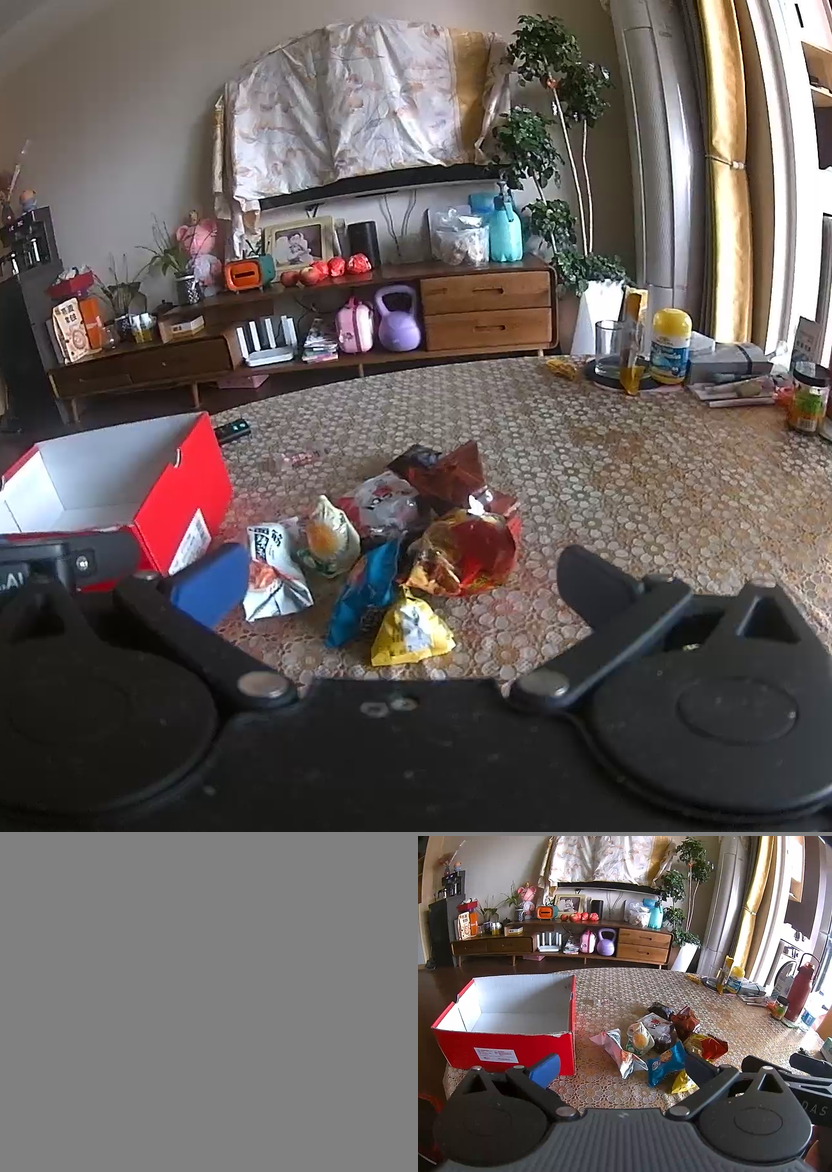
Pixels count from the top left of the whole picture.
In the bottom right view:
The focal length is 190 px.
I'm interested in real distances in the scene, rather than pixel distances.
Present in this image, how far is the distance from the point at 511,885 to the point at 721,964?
2479 mm

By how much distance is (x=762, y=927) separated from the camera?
1.371m

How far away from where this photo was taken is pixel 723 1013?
1.943ft

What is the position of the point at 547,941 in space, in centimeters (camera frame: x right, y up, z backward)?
(-79.8, 70.1, -186.0)

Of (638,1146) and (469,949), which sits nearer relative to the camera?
(638,1146)

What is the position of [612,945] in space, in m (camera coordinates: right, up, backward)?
(-0.101, 0.599, -1.796)

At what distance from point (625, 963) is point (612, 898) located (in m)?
0.737

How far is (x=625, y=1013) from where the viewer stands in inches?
20.77

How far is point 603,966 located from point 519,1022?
163.5 cm

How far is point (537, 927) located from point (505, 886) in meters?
0.766

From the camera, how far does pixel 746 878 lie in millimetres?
1280

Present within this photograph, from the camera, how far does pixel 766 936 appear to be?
1391 mm

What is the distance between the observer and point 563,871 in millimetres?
1532

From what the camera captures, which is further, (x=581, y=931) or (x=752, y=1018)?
(x=581, y=931)

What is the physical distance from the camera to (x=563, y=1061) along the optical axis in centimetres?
30.6

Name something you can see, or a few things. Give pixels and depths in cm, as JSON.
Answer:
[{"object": "red box", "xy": [503, 1048], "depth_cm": 26.3}, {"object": "snack packets", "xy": [659, 1040], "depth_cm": 40.5}]

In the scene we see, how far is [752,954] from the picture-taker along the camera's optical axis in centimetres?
155.8
